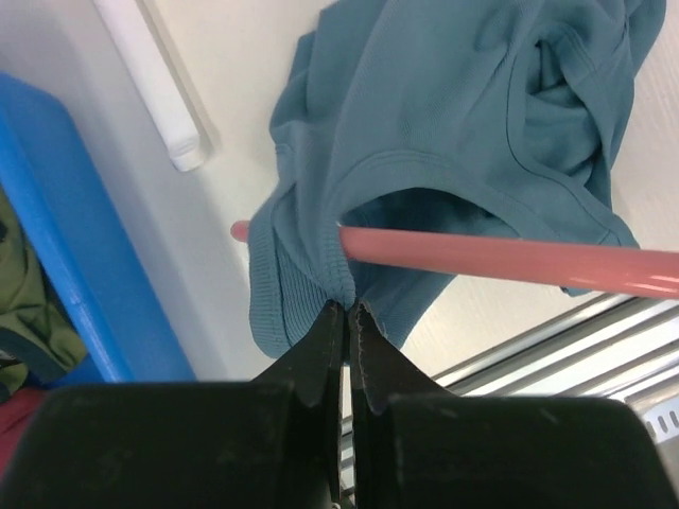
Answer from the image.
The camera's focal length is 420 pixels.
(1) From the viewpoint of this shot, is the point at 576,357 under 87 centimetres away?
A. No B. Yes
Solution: B
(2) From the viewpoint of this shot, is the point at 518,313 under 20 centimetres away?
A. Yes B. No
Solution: B
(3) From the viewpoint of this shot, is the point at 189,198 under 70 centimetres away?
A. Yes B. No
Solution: A
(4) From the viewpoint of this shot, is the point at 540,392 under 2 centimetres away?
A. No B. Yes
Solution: A
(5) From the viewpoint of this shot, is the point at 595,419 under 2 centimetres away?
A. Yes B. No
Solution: B
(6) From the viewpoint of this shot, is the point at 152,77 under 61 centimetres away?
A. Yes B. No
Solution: A
